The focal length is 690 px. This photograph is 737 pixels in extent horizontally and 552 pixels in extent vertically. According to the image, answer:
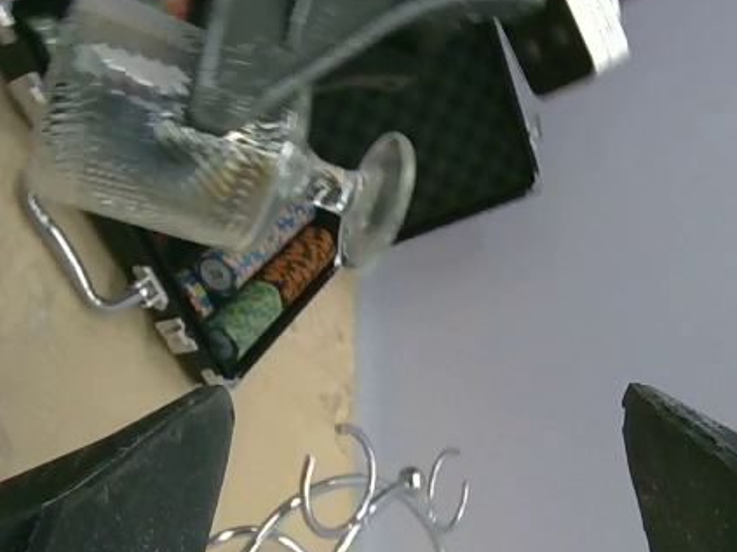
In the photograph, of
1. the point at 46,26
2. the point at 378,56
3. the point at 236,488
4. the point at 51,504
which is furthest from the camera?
the point at 236,488

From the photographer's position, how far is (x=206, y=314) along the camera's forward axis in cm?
52.1

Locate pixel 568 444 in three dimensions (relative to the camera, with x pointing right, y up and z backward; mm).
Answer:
(193, -163, -638)

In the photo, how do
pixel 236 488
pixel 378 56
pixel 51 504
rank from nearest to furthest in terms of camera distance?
1. pixel 51 504
2. pixel 378 56
3. pixel 236 488

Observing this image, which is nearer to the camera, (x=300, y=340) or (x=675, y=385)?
(x=675, y=385)

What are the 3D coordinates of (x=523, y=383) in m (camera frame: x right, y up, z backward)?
(0.157, -0.109, -0.678)

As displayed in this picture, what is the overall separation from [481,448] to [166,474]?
60.6 centimetres

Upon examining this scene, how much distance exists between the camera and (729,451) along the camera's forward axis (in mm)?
97

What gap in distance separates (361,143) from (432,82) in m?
0.087

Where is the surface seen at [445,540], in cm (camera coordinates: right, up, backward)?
(7.8, -27.1, -68.2)

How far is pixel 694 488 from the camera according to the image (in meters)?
0.103

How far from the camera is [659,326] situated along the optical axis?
0.620 m

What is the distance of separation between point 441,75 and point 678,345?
0.329 m

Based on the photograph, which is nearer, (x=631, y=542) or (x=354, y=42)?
(x=354, y=42)

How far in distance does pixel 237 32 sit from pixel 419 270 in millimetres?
580

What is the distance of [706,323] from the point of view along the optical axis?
598mm

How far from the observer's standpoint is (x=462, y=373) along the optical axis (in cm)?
71.7

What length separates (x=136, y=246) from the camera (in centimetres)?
48.7

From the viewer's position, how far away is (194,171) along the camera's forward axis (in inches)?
8.35

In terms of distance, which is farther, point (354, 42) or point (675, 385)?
point (675, 385)

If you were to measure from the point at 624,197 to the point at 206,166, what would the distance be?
21.62 inches

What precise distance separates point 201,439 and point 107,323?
0.395 metres

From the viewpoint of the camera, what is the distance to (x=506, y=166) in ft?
2.139
